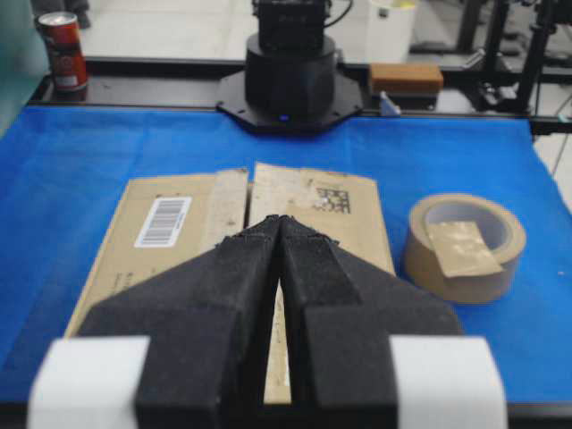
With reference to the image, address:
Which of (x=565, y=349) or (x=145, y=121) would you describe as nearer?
(x=565, y=349)

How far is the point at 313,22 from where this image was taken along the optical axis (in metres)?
0.739

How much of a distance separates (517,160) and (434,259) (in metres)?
0.314

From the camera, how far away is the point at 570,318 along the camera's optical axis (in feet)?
1.631

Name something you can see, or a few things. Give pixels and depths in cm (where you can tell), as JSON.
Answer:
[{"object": "box", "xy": [312, 202]}, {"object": "red can", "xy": [62, 48], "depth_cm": 82.7}]

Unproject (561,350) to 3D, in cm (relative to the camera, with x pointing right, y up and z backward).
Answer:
(23.5, -11.6, -46.5)

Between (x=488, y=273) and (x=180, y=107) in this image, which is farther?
(x=180, y=107)

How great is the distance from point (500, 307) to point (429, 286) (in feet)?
0.213

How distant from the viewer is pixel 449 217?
0.569m

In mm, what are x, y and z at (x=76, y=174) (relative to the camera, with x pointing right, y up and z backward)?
(-241, 43, -685)

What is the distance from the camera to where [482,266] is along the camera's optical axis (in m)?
0.485

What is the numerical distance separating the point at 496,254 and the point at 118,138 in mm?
498

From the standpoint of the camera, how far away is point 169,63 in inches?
35.96

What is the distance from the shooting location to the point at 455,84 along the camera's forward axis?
94.4 cm

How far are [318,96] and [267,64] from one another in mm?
83

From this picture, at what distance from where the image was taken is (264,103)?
77.9 centimetres

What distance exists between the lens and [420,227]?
0.530 m
